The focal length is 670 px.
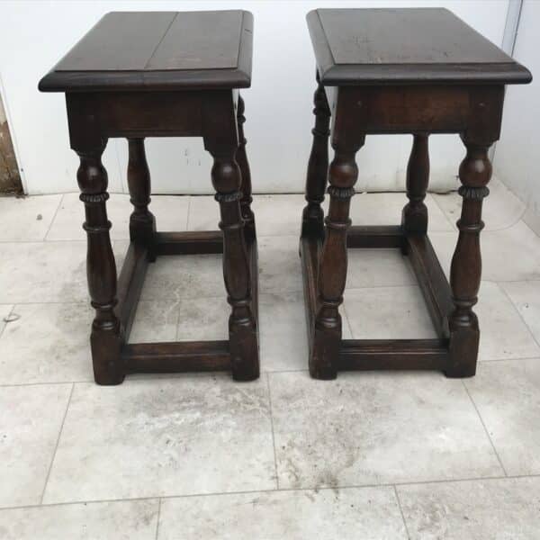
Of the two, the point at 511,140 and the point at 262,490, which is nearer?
the point at 262,490

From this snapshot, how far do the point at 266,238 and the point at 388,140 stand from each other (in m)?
0.63

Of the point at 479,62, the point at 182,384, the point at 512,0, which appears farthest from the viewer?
the point at 512,0

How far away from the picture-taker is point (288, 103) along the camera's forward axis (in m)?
2.38

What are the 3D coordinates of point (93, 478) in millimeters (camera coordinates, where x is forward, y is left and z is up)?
(1315, 348, -410)

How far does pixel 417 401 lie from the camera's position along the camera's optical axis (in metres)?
1.51

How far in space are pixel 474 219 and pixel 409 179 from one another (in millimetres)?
595

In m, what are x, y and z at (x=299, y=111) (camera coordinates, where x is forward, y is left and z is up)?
(2.39, -0.10, 0.57)

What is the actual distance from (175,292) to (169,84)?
31.7 inches

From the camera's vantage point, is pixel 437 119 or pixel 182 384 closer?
pixel 437 119

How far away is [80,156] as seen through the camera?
135cm

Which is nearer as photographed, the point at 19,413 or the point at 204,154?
the point at 19,413

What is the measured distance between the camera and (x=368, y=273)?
6.57ft

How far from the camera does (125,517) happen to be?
124 cm

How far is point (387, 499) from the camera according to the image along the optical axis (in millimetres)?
1266

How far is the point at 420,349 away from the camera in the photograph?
5.09 ft

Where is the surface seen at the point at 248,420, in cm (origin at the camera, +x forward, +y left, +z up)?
(146, 5, -33)

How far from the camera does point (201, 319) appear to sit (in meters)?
1.80

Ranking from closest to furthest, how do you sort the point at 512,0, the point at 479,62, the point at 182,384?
the point at 479,62 < the point at 182,384 < the point at 512,0

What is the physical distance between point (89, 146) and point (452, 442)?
96cm

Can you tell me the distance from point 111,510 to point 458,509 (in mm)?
648

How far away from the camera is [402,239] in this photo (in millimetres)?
2090

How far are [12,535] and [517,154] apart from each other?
198cm
